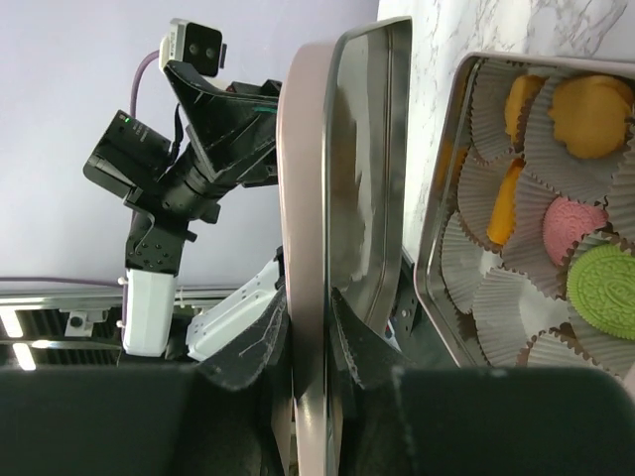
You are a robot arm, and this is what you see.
[request] Is point (272, 354) nearer to the camera than point (375, 83), or the other way round?
[reply] point (272, 354)
[request] Is point (32, 48) nearer to the camera than point (505, 45), or the other way round?
[reply] point (505, 45)
[request] Is point (315, 76) nearer to the camera than point (493, 310), or the other way round?
[reply] point (315, 76)
[request] What's the distance between point (505, 45) and point (481, 362) (metres)?
[reply] 0.232 metres
[request] depth of point (481, 362)
(in metres)
[reply] 0.258 metres
[request] Estimate, in the real 3D scene, the distance from point (375, 83) to point (32, 48). (in metres)
[reply] 0.684 metres
[request] What's the straight distance from point (493, 310) over to point (315, 76) (metres)?
[reply] 0.240 metres
